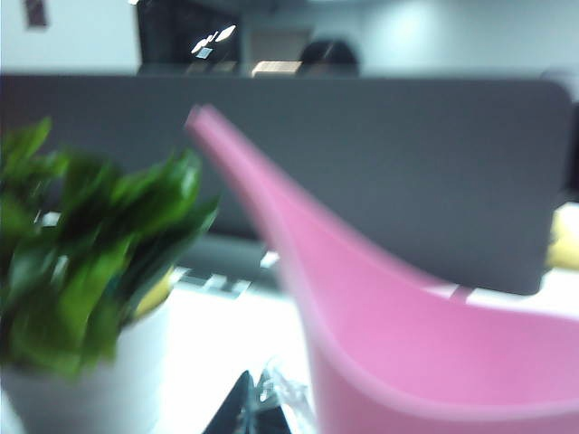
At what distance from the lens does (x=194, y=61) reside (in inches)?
165.40

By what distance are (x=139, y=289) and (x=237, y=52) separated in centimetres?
478.3

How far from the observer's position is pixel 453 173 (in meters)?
0.566

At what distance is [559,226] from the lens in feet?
2.539

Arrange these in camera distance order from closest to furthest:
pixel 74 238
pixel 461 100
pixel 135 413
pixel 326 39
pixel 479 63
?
pixel 74 238 < pixel 135 413 < pixel 461 100 < pixel 326 39 < pixel 479 63

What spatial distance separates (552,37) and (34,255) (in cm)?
427.5

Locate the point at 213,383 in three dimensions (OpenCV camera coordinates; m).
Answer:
(-0.088, 0.180, 0.444)

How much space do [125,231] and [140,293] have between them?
0.057 metres

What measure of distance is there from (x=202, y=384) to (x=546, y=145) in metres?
0.502

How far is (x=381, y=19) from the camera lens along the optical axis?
424.0 cm

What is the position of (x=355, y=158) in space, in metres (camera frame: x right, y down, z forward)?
(0.089, -0.085, 0.609)

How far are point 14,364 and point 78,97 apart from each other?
0.625m

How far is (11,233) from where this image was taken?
0.230m

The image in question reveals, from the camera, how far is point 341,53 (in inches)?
45.72

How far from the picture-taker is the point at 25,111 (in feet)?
2.689

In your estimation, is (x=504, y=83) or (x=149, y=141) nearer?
(x=504, y=83)

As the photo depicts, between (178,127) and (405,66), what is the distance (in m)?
3.976

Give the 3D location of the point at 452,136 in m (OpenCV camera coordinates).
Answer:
(0.212, -0.106, 0.555)

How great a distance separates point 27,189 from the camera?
0.339m

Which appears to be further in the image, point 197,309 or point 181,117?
point 181,117

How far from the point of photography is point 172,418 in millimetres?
395

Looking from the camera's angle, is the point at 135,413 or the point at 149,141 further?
the point at 149,141

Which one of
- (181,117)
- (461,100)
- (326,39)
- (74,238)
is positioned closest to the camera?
(74,238)
